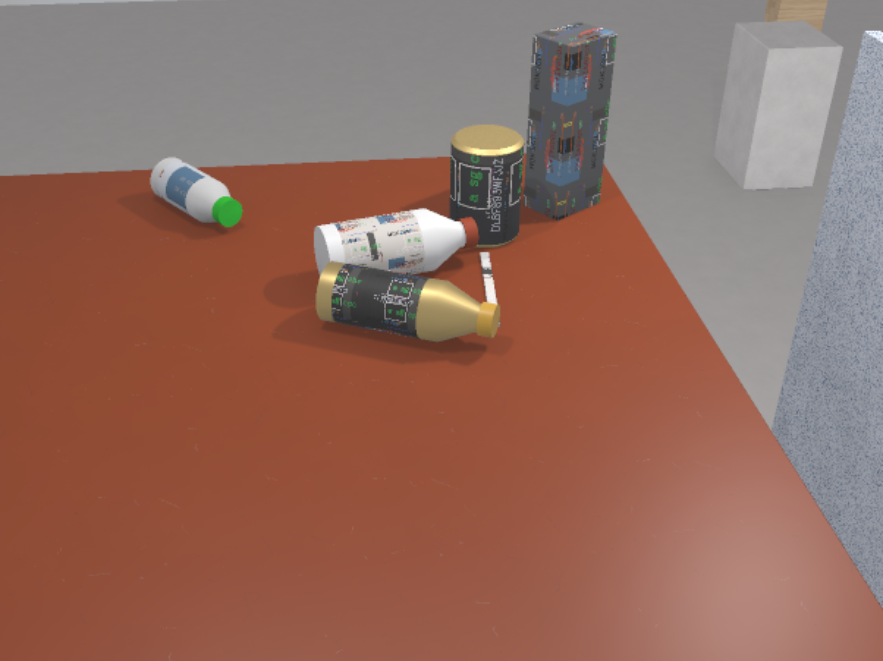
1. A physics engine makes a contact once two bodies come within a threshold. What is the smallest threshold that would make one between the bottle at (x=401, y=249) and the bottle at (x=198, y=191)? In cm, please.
~12.4 centimeters
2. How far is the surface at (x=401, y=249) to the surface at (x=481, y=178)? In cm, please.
~11.8 centimeters
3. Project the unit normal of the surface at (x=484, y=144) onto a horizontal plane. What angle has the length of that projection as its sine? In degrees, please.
~2 degrees
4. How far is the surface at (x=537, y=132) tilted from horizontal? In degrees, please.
~90 degrees
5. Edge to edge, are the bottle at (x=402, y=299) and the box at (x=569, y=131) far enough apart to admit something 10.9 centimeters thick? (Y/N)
Y
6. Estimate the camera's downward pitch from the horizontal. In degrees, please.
~33 degrees
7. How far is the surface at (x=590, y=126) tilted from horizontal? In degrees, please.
~90 degrees
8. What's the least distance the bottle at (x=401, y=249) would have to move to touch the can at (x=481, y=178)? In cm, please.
~1.0 centimeters
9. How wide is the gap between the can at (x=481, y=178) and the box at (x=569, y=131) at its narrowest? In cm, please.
~4.2 centimeters
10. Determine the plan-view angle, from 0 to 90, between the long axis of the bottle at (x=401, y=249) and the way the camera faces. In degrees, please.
~68 degrees
